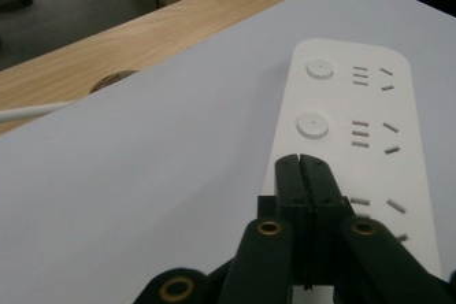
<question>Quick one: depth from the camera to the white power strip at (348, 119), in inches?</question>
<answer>~5.5in</answer>
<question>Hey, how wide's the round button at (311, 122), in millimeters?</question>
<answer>~14mm</answer>
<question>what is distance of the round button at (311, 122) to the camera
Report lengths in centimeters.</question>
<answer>~13.6cm</answer>
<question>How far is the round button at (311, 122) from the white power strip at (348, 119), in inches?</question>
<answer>~0.7in</answer>
